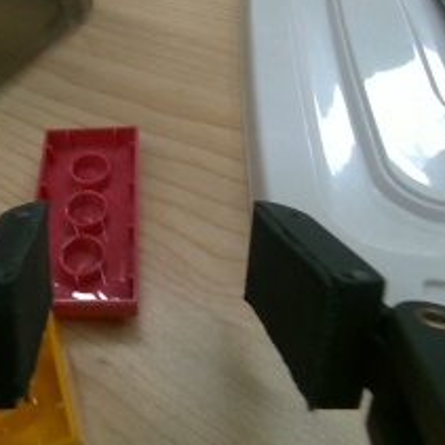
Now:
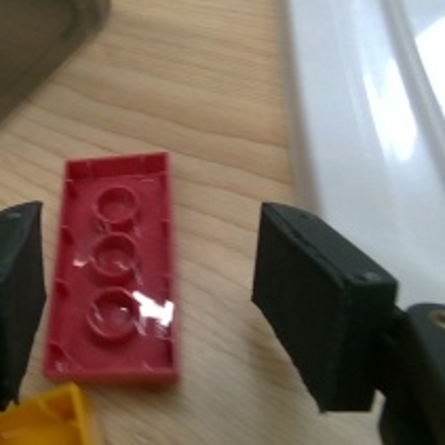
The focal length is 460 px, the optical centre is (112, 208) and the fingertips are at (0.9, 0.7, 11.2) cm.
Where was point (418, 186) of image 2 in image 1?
[350, 176]
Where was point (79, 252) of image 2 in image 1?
[54, 205]
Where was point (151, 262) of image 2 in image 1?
[118, 216]
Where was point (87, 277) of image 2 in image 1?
[61, 226]
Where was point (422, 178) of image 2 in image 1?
[354, 170]
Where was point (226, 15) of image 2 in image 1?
[195, 18]
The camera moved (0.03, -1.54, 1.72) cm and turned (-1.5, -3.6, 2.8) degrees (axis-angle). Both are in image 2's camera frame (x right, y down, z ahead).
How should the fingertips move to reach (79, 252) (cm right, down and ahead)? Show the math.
Same point in image 1: (54, 205)
Lens distortion: small
Without the rotation = (54, 205) rotated by (1.5, 3.6, -2.8) degrees = (83, 195)
Shift in y = 195 − 252 = -57 px
Pixels from centre = 195 − 208 = -13 px
Depth = (focal length × move down − pixels from centre × move ahead) / shift = (460 × (-1.54) − (-13) × 1.72) / (-57) = (-708.4 − (-22.36)) / (-57) = -686.04 / (-57) = 12.0 cm
Right of the camera = (x − centre x) × depth / focal length = (79 − 112) × 12.0 / 460 = -0.9 cm
Down from the camera = (y − centre y) × depth / focal length = (252 − 208) × 12.0 / 460 = 1.1 cm
From the fingertips = (right, down, depth) − fingertips = (-0.9, 1.1, 12.0) − (0.9, 0.7, 11.2) = (-1.8, 0.4, 0.8) cm
Between the fingers? maybe
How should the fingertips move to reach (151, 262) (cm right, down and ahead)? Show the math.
Same point in image 1: (118, 216)
Lens distortion: small
Without the rotation = (118, 216) rotated by (1.5, 3.6, -2.8) degrees = (147, 203)
Shift in y = 203 − 262 = -59 px
Pixels from centre = 203 − 208 = -5 px
Depth = (focal length × move down − pixels from centre × move ahead) / shift = (460 × (-1.54) − (-5) × 1.72) / (-59) = (-708.4 − (-8.6)) / (-59) = -699.8 / (-59) = 11.9 cm
Right of the camera = (x − centre x) × depth / focal length = (151 − 112) × 11.9 / 460 = 1.0 cm
Down from the camera = (y − centre y) × depth / focal length = (262 − 208) × 11.9 / 460 = 1.4 cm
From the fingertips = (right, down, depth) − fingertips = (1.0, 1.4, 11.9) − (0.9, 0.7, 11.2) = (0.1, 0.7, 0.7) cm
Between the fingers? yes
